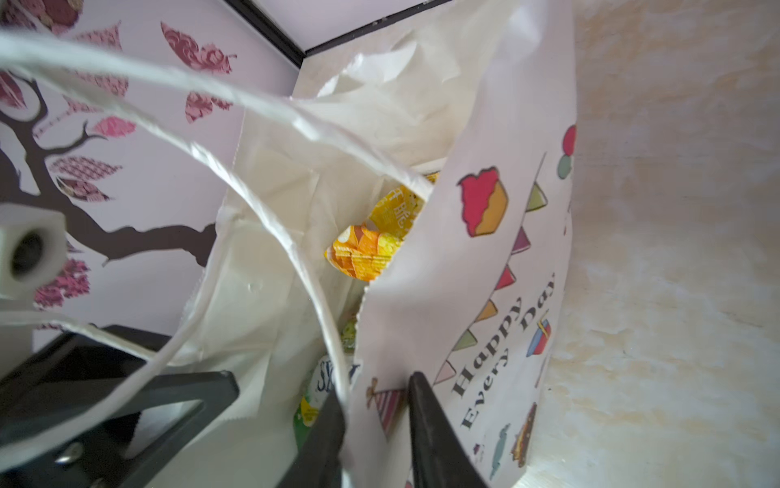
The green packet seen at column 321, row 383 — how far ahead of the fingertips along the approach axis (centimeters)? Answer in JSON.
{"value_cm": 7.5}
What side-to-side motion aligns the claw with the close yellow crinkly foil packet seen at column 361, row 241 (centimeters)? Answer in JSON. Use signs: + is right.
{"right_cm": -1.0}
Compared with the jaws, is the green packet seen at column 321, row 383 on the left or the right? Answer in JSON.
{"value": "left"}
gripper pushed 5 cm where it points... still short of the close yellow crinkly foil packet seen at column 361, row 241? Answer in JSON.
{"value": true}
